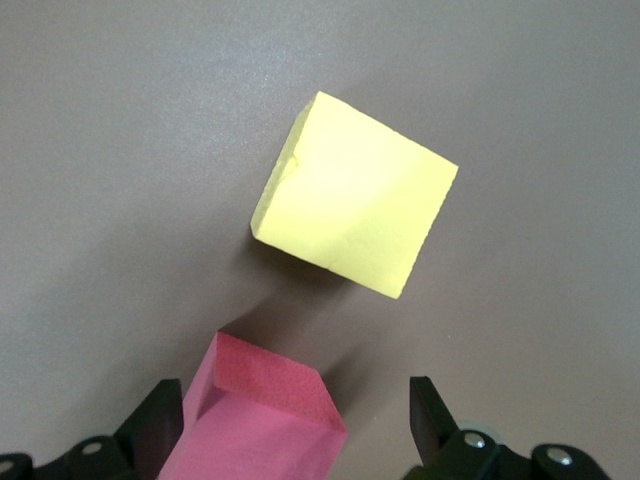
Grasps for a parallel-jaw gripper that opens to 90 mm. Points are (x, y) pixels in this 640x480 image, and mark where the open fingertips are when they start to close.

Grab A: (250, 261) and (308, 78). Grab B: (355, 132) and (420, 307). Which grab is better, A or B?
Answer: A

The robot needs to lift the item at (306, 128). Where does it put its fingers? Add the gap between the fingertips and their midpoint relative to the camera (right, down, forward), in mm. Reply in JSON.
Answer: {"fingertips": [[313, 283], [378, 117]], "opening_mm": 79, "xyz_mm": [10, -18, 173]}

